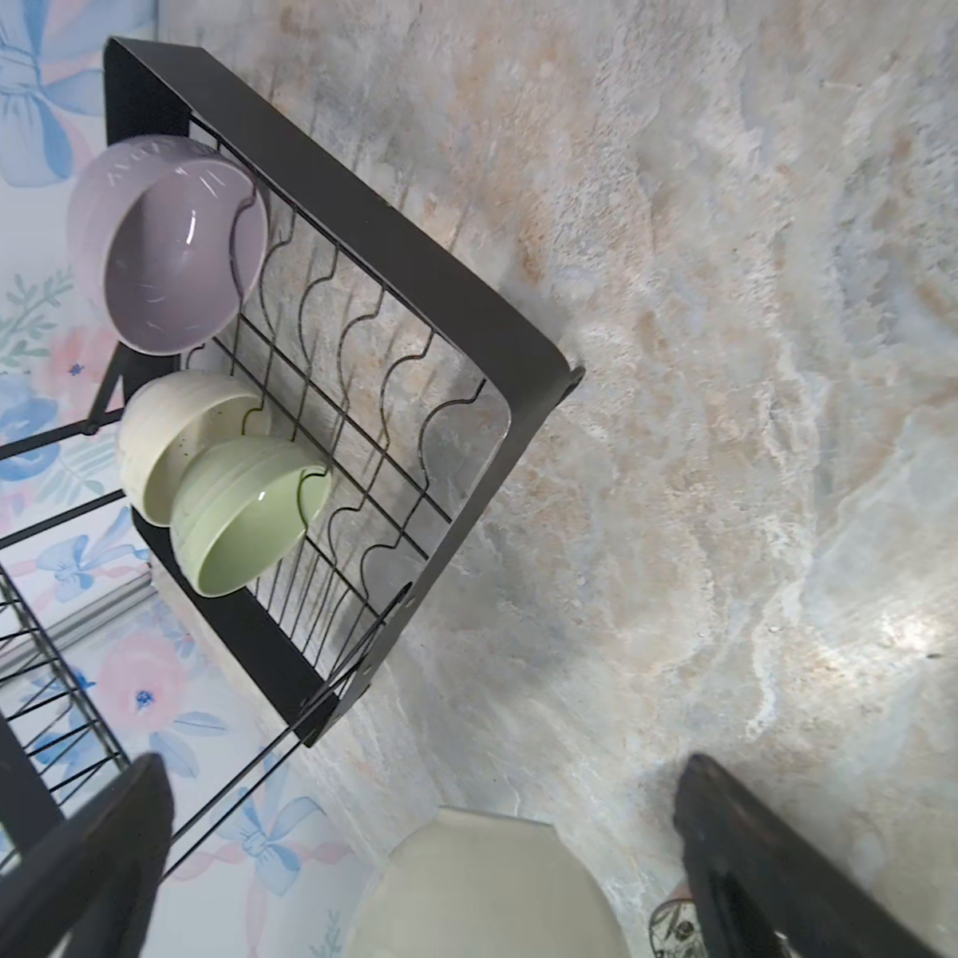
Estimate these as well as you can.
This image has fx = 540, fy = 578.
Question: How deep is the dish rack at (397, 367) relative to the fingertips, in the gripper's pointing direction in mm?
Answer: That'd be 265 mm.

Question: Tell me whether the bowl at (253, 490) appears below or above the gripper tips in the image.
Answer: The bowl at (253, 490) appears above the gripper tips in the image.

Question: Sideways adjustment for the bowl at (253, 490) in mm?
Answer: About 110 mm to the left.

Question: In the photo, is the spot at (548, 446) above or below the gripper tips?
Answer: The spot at (548, 446) appears above the gripper tips in the photo.

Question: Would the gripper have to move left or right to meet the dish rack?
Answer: Left, judging by the image.

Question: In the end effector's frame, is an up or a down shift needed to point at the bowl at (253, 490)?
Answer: Go down.

